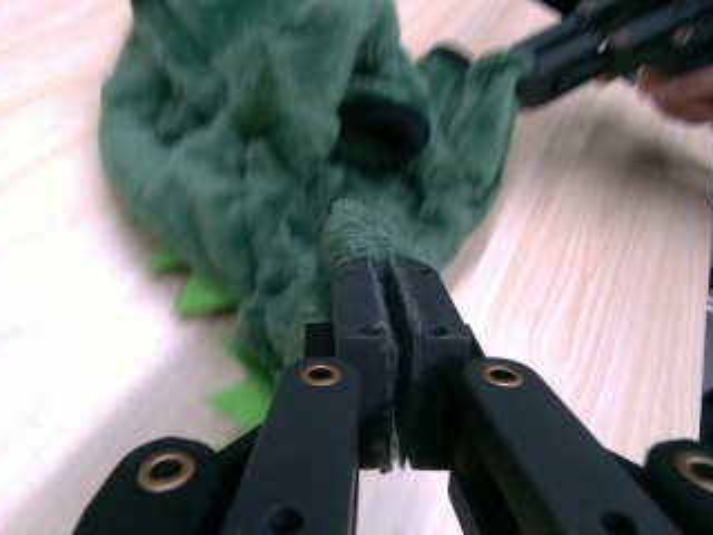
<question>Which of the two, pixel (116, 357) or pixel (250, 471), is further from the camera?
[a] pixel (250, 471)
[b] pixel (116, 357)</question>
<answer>b</answer>
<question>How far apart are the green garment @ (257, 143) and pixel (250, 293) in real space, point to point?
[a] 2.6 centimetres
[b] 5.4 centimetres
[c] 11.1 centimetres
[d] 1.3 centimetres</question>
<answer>b</answer>
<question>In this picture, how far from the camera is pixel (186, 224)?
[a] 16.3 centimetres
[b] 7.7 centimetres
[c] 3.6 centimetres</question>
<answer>a</answer>
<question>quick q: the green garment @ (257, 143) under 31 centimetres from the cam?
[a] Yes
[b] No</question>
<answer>a</answer>
